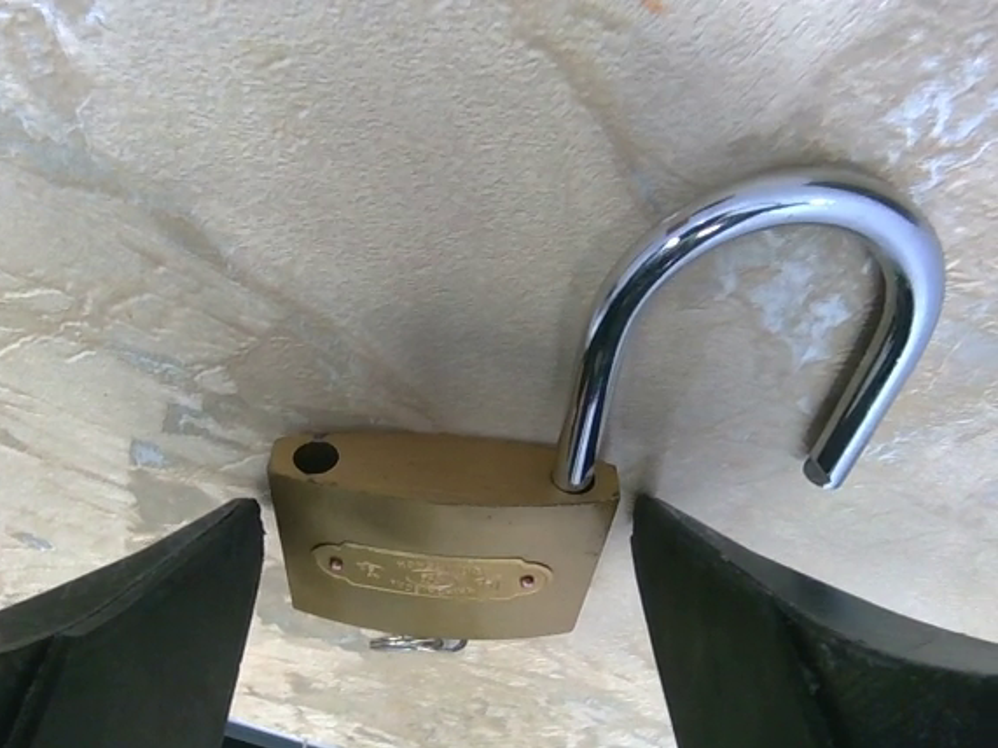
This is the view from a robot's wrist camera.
Fingertips to the brass padlock at 439,558: how far, in centimetres?
Answer: 1.5 centimetres
